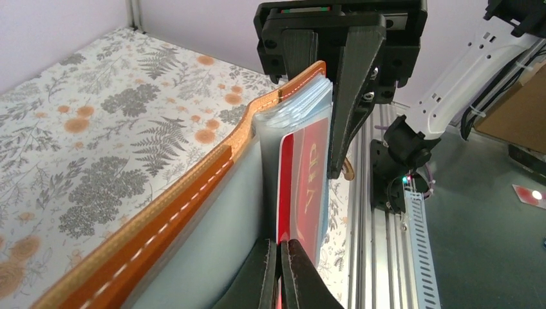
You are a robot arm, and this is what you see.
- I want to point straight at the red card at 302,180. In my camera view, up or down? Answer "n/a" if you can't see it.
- up
